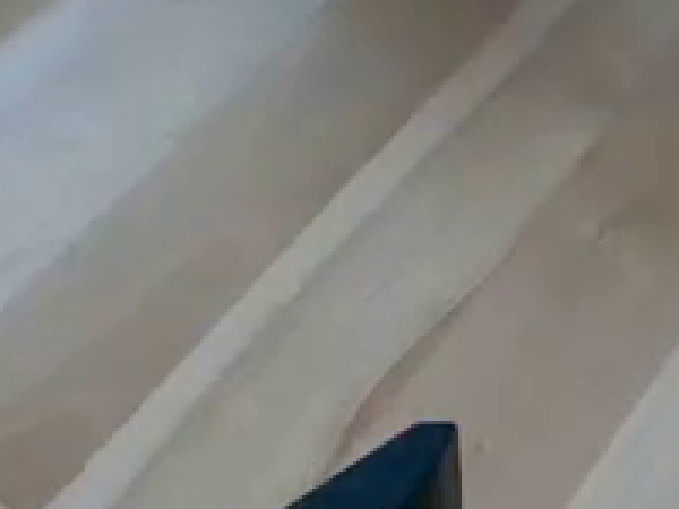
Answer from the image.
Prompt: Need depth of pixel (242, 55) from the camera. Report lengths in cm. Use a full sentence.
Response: Pixel (242, 55) appears at a camera distance of 31.9cm.

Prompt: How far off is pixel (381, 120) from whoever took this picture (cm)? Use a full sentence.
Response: The distance between the lens and pixel (381, 120) is 29.5cm.

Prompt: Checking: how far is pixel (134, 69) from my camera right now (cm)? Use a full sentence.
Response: Pixel (134, 69) has a depth from the camera of 32.4cm.

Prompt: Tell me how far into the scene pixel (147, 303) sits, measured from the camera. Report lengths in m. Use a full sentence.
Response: The camera is separated from pixel (147, 303) by 0.277m.

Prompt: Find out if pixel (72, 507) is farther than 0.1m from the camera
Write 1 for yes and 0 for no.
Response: 1

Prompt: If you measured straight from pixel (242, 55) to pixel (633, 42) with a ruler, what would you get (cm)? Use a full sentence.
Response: Measured in 3D, the distance from pixel (242, 55) to pixel (633, 42) is 10.8cm.

